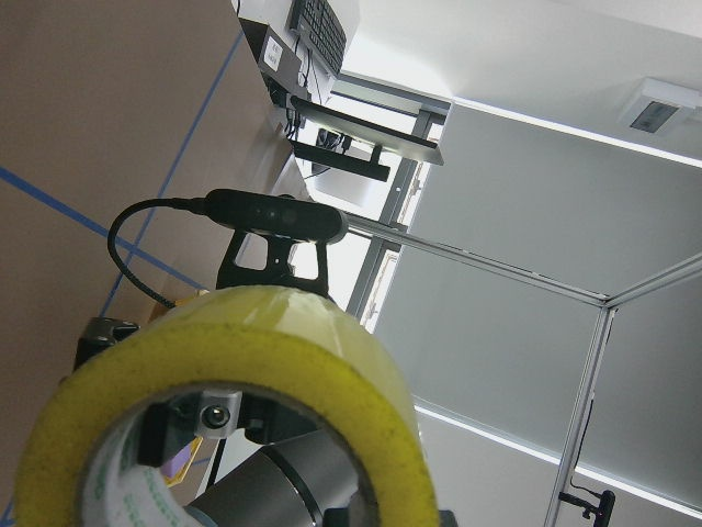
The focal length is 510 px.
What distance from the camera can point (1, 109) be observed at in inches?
18.26

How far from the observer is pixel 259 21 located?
3.470 ft

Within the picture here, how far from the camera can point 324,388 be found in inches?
4.43

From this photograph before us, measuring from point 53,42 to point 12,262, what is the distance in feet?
0.747

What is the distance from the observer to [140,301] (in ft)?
2.626

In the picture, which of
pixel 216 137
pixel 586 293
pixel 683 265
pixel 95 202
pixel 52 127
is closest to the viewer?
pixel 52 127

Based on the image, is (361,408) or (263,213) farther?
(263,213)

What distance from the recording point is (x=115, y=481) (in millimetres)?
138

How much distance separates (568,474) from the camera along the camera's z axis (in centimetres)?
132.1

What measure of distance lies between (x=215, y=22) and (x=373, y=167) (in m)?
0.519

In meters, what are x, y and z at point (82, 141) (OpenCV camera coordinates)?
(-0.302, -0.140, 0.574)

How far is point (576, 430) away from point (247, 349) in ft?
4.746

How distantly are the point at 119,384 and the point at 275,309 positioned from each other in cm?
3.9

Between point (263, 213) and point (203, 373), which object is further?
point (263, 213)

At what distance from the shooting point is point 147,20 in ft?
1.995

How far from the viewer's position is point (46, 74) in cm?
49.7

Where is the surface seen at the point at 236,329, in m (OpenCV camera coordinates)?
(-0.025, 0.014, 0.113)

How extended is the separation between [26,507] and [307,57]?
1.372 m

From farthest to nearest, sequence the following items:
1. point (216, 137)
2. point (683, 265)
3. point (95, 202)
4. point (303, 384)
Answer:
point (683, 265) > point (216, 137) > point (95, 202) > point (303, 384)

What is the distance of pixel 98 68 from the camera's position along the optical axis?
1.836ft

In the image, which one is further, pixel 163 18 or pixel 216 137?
pixel 216 137

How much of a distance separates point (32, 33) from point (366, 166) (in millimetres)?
791

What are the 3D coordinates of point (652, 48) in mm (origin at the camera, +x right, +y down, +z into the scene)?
(1177, -847, 1980)
